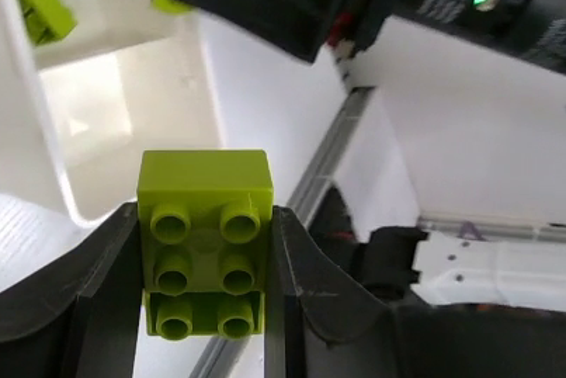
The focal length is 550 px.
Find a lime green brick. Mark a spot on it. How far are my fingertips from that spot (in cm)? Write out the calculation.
Where the fingertips would meet: at (195, 220), depth ~ 14.9 cm
Lime green brick: at (204, 201), depth ~ 13.0 cm
Ahead = object depth - fingertip depth = 13.0 - 14.9 = -1.9 cm
Right of the fingertips ~ 0.3 cm
Down from the fingertips ~ -0.6 cm
Total distance = sqrt(ahead**2 + right**2 + down**2) = sqrt((-1.9)**2 + 0.3**2 + (-0.6)**2) = 2.0 cm
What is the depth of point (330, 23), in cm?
25.3
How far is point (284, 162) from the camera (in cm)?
64.0
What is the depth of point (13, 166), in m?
0.338
